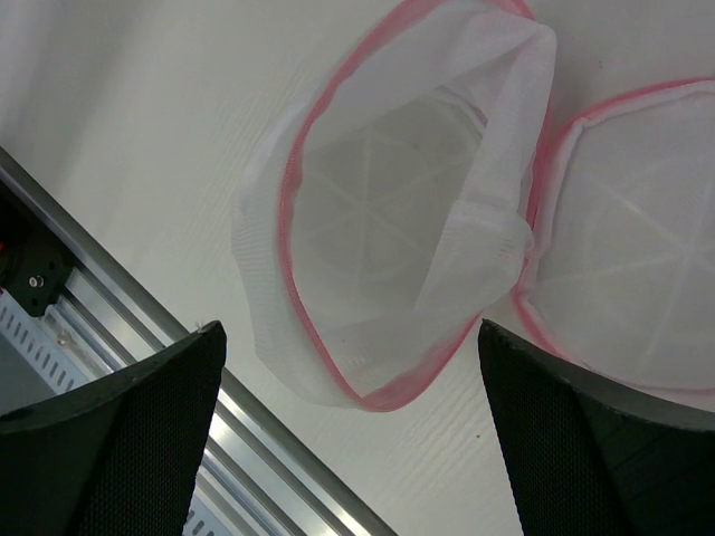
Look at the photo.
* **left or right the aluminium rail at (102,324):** Left
